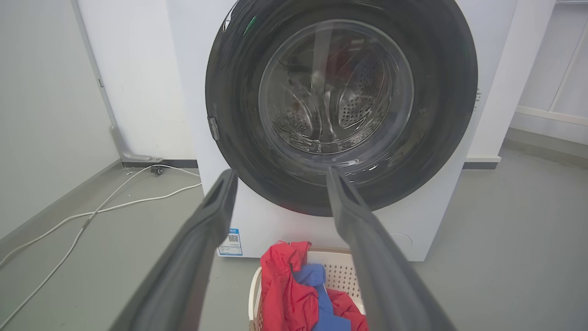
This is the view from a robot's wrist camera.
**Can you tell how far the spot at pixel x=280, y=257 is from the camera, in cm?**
roughly 51.1 centimeters

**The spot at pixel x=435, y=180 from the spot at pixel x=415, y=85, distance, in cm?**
roughly 23.7 centimeters

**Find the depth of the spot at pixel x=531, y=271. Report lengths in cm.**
roughly 63.1 centimeters

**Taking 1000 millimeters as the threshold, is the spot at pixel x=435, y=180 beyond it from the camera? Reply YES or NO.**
NO

